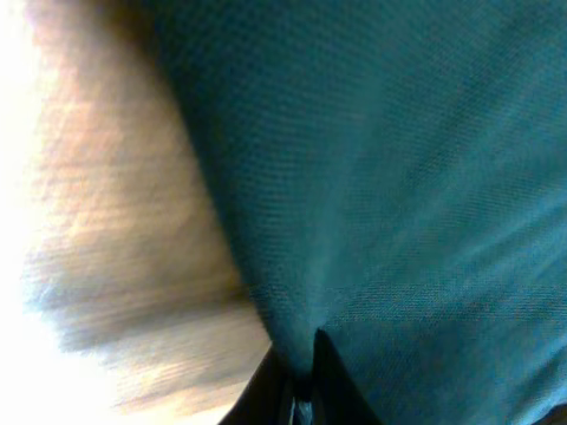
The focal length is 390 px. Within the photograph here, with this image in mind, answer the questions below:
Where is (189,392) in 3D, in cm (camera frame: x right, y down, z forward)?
(-2.5, 4.7, 10.2)

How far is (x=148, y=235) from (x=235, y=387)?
6.2 cm

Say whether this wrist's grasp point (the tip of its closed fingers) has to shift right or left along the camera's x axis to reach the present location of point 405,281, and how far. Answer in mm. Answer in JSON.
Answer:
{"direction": "right", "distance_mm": 33}

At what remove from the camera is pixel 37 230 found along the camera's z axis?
0.058 metres

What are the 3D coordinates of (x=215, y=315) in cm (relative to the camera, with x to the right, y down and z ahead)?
(-1.5, 2.4, 8.9)

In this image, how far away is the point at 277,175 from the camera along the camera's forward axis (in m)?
0.076

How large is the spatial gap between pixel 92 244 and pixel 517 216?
0.124 meters

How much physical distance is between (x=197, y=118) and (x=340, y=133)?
2.9 cm

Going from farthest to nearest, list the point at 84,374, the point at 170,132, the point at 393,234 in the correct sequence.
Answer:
the point at 393,234 > the point at 84,374 > the point at 170,132

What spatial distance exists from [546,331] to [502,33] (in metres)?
0.168

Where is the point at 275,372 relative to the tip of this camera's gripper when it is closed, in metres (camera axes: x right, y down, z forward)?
(-0.006, -0.004, -0.024)

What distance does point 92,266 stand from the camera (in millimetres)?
66

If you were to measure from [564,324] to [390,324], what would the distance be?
5.17 inches

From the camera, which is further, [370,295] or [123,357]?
[370,295]

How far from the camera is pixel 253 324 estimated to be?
0.097m

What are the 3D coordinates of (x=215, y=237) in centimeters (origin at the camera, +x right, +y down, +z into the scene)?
(-1.3, 0.5, 7.7)

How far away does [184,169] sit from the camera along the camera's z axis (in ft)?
0.217

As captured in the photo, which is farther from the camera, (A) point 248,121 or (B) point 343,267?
(B) point 343,267

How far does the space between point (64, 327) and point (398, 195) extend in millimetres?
77

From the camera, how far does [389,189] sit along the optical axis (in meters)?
0.093

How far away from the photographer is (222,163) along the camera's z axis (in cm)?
7.1

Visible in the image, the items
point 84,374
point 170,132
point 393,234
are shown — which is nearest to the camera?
point 170,132

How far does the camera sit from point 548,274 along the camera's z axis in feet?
0.527

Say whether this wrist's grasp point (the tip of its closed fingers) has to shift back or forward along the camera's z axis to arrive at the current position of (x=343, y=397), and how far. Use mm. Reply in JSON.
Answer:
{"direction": "back", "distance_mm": 33}

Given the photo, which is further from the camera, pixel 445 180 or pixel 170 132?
pixel 445 180

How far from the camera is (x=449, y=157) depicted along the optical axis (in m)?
0.096

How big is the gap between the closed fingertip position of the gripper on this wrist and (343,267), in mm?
23
